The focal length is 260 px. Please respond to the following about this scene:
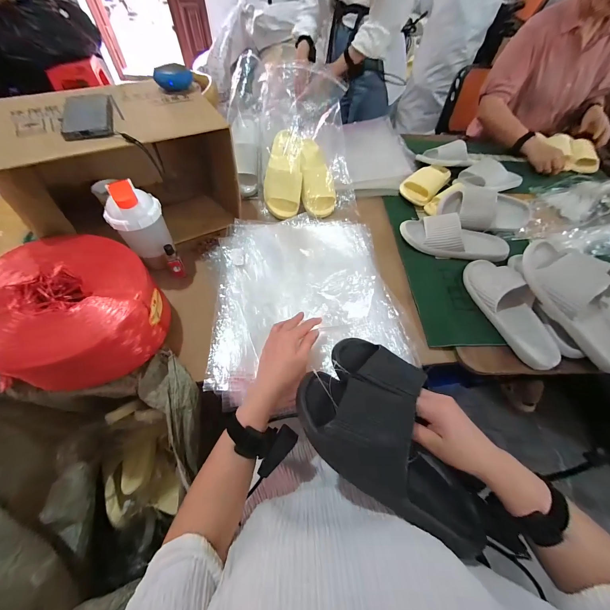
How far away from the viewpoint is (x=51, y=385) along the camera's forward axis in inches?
17.91

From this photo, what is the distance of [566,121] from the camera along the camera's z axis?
1188mm

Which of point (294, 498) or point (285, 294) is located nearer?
point (294, 498)

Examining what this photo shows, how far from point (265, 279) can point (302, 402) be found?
1.043ft

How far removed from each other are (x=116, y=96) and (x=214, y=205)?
313 millimetres

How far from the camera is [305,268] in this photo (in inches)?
23.69

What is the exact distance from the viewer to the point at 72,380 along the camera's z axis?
46.6 centimetres

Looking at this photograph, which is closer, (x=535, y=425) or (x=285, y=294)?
(x=285, y=294)

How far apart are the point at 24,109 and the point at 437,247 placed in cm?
93.7

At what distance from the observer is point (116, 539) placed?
629 millimetres

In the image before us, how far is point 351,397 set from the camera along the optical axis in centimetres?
31.8

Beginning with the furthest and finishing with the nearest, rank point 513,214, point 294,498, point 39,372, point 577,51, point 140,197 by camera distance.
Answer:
1. point 577,51
2. point 513,214
3. point 140,197
4. point 39,372
5. point 294,498

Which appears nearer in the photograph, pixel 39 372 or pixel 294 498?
pixel 294 498

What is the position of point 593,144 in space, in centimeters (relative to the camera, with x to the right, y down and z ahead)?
(115.6, -64.1, 105.7)

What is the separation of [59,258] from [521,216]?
1.111 metres

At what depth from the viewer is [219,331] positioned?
485mm

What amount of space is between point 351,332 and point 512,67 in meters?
1.358

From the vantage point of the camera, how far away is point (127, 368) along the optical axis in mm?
488

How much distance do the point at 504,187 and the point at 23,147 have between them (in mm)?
1247

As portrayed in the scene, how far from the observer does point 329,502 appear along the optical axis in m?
0.345

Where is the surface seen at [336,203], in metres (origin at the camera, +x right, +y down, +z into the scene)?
(0.095, -0.305, 0.792)

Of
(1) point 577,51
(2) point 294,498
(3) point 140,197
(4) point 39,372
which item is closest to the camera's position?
(2) point 294,498

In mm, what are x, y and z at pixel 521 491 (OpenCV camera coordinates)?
(257, 221, 313)
